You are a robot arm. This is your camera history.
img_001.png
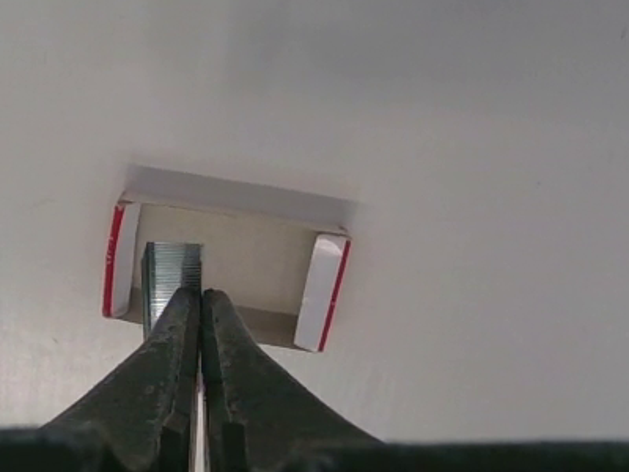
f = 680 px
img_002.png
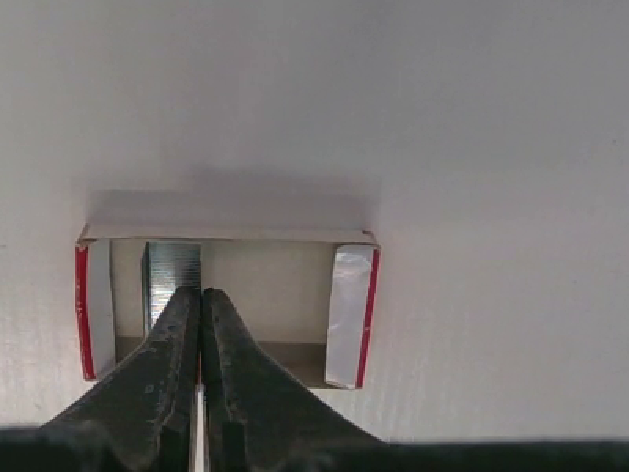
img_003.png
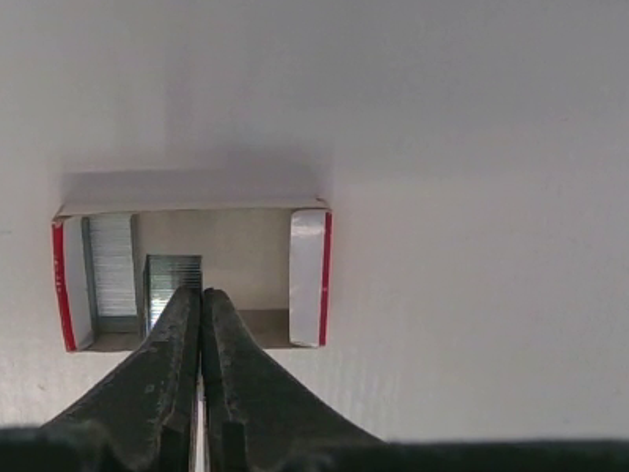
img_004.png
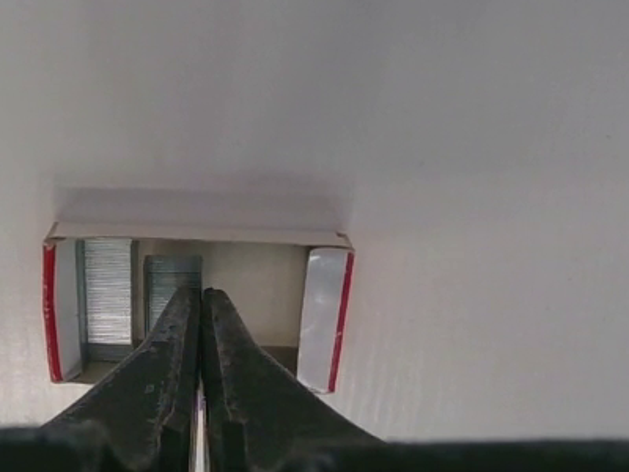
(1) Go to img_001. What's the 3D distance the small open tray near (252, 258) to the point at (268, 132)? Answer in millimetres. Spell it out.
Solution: thirty-eight millimetres
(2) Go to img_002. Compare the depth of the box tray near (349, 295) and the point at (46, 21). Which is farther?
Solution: the box tray near (349, 295)
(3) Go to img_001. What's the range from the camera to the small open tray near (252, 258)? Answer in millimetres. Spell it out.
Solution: two hundred four millimetres
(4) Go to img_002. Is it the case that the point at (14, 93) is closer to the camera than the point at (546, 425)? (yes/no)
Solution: yes
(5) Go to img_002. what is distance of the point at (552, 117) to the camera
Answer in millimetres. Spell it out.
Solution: one hundred fifty-seven millimetres
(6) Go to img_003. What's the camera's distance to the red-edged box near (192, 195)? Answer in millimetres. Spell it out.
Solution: one hundred sixty-nine millimetres
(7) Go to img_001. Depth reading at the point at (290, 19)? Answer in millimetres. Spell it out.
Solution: one hundred eighty-five millimetres
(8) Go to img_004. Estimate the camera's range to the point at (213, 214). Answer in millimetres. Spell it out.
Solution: one hundred fifty-three millimetres
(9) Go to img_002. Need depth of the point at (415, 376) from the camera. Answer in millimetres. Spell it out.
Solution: one hundred seventy-nine millimetres
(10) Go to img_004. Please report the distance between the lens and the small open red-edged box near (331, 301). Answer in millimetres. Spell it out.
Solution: one hundred fifty-five millimetres
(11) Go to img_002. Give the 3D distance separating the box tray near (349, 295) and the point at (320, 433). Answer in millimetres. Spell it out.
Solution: eighty-eight millimetres
